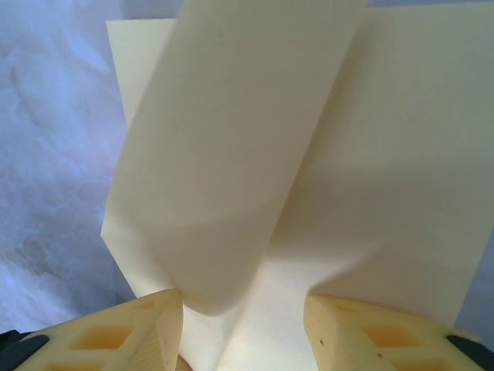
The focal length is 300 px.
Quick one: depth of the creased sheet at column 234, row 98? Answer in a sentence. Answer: It's 67 mm away.
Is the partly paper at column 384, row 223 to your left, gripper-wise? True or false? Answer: False.
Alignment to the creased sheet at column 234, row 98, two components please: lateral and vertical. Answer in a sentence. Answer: Move the gripper 3 mm left and 61 mm up.
